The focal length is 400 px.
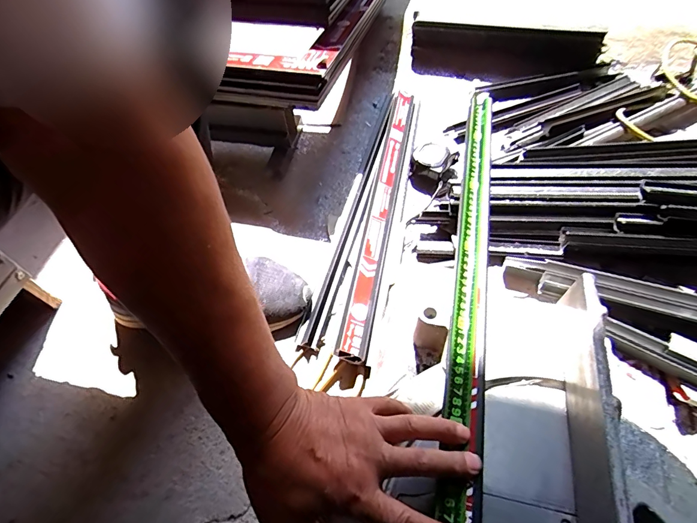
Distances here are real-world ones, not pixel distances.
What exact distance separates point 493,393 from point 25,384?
0.60m

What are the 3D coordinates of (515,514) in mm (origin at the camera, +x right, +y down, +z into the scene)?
(138, 209, 330)

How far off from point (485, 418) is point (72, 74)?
1.321 feet

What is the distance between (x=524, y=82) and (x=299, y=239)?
563 mm

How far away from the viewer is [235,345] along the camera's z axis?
10.58 inches

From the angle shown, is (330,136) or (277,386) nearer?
(277,386)

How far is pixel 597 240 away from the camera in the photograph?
534 mm

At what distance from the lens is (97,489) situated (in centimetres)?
45.8

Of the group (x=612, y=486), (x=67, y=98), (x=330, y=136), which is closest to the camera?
(x=67, y=98)

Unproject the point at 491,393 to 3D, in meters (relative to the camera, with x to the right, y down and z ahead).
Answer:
(0.137, 0.126, 0.384)

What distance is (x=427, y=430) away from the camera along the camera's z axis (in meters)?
0.32

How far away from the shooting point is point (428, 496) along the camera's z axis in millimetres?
337

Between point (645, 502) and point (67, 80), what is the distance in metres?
0.48

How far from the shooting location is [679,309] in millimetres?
472

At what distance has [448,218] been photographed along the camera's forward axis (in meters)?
0.59

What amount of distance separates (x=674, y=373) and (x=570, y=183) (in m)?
0.29

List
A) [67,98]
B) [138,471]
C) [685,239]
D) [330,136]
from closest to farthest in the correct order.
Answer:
[67,98] → [138,471] → [685,239] → [330,136]

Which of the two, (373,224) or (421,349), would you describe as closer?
(421,349)

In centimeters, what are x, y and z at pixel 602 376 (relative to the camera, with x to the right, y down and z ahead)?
(20.8, 9.4, 32.7)

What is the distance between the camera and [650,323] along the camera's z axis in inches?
18.51

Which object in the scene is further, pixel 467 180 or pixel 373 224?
pixel 373 224

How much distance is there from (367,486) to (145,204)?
24.5 cm

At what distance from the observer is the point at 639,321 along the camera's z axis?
1.557 feet
